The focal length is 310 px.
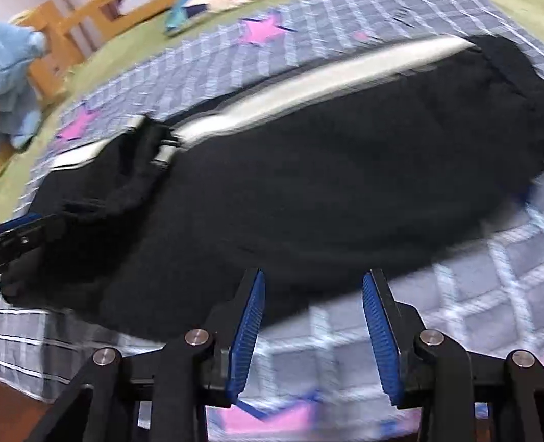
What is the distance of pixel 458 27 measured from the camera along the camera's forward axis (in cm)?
33.2

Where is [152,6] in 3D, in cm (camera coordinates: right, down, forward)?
(-50.4, -81.7, 96.5)

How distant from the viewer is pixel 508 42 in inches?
7.85

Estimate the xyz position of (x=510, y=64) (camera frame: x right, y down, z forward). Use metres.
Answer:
(0.197, -0.130, 0.184)

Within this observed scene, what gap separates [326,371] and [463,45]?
0.979 feet

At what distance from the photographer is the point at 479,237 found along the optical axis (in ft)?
0.575

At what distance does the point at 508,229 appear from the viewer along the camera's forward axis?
0.552ft

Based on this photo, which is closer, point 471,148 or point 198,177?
point 471,148

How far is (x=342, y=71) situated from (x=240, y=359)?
0.293 metres

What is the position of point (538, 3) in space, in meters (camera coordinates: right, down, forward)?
(0.517, -0.432, 0.338)

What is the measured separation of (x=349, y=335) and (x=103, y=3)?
1392 millimetres

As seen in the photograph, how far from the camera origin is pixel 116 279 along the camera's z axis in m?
0.250

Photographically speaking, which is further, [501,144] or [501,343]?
[501,144]

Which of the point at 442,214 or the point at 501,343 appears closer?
the point at 501,343

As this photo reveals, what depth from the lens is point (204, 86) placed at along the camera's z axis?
1.475 feet

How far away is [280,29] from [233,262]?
462mm

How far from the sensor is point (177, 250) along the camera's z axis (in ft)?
0.803

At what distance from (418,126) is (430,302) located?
13.2 centimetres

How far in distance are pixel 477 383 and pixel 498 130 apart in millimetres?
189

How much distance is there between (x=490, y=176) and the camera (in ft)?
0.567

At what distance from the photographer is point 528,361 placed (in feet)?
0.184

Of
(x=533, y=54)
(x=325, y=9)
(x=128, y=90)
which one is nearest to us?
(x=533, y=54)

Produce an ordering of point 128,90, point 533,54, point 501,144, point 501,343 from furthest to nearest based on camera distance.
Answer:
1. point 128,90
2. point 533,54
3. point 501,144
4. point 501,343
